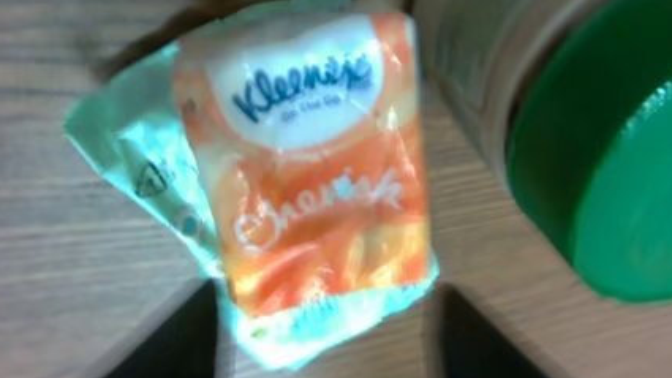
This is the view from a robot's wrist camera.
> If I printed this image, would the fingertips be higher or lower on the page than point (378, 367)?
The fingertips are higher in the image.
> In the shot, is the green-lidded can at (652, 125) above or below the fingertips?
In the shot, the green-lidded can at (652, 125) is above the fingertips.
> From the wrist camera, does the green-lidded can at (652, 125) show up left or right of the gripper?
The green-lidded can at (652, 125)? right.
